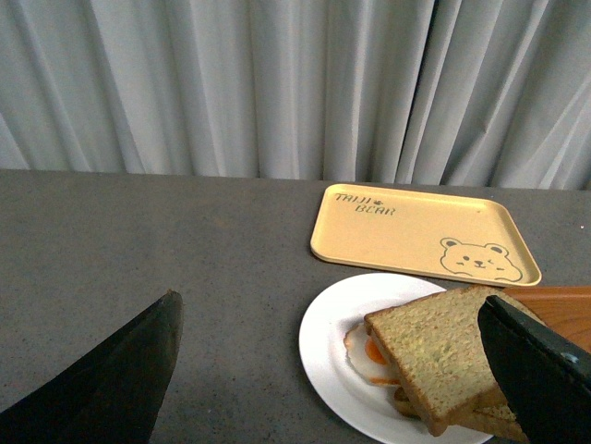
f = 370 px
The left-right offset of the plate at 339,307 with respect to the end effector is 4.0cm right.
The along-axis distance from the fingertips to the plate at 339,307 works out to 23.1cm.
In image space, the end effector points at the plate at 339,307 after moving down.
